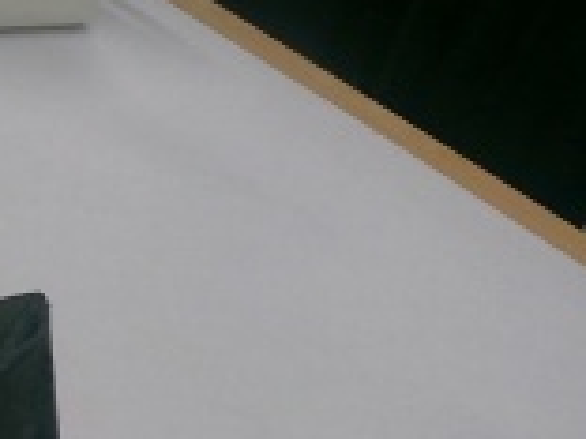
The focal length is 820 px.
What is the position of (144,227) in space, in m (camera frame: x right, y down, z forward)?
(-0.057, 0.003, 0.315)

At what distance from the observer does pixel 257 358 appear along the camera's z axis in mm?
273

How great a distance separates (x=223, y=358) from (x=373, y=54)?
56.47 inches

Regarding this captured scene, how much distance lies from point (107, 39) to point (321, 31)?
125.4 cm

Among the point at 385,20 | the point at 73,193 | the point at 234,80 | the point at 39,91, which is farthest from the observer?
the point at 385,20

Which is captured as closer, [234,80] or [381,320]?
[381,320]

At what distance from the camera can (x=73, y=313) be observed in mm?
259

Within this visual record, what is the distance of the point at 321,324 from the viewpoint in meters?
0.304

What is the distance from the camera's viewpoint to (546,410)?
31.0 centimetres

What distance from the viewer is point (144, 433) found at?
0.227m

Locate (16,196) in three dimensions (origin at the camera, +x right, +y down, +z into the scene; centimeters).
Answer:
(-10.3, -0.8, 30.3)

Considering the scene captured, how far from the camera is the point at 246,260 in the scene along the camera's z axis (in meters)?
0.321

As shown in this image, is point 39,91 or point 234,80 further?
point 234,80

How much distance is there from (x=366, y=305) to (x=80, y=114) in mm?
157

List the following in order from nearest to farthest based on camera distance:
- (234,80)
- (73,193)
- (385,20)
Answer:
(73,193) → (234,80) → (385,20)

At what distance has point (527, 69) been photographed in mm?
2127

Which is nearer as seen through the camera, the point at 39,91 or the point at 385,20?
the point at 39,91

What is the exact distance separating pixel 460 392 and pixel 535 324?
0.081 m

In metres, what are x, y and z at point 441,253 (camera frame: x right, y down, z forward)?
(0.070, 0.017, 0.388)

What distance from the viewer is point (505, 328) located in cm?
35.1

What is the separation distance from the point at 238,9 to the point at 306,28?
16.4cm

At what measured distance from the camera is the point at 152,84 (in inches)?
16.88

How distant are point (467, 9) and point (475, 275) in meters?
1.584
